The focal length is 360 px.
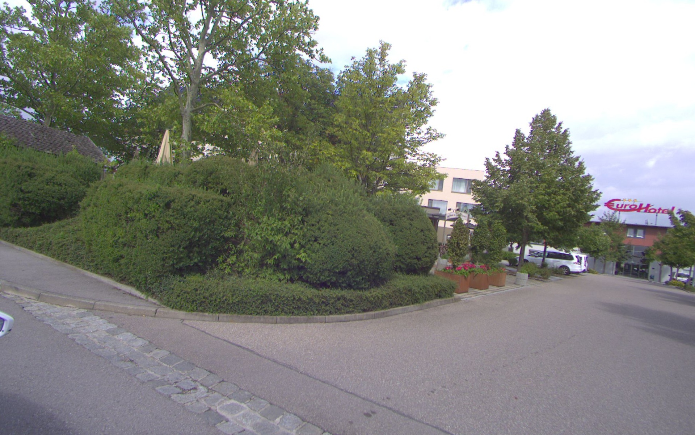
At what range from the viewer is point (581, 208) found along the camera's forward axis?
18.0 m

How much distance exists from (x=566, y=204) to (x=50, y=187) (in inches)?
789

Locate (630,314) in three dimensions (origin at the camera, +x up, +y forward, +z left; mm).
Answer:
(-2447, 10404, -8180)

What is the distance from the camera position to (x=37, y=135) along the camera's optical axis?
1468 centimetres

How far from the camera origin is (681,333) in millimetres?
8259

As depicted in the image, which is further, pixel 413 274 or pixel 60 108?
pixel 60 108

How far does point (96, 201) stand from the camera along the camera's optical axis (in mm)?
5805

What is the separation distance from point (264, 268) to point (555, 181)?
58.0ft

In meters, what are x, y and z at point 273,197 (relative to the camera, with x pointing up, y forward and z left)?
(0.48, 5.93, 1.26)

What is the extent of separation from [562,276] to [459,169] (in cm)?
2410

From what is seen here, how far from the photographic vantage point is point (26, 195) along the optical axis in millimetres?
7362

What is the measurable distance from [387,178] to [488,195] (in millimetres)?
9313

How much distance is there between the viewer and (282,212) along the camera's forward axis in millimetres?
5659

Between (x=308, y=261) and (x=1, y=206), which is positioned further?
(x=1, y=206)

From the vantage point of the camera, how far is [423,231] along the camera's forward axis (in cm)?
818

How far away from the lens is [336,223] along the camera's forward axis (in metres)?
5.54

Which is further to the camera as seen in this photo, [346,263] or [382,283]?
[382,283]

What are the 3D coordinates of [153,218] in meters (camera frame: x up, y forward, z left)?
(0.11, 4.96, 2.71)

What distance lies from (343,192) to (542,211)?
16.8m

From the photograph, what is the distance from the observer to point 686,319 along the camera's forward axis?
10.9 meters

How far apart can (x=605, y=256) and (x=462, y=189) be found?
30053mm

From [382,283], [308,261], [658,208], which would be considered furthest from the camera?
[658,208]

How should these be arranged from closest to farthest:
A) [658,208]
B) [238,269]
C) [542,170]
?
[238,269], [542,170], [658,208]
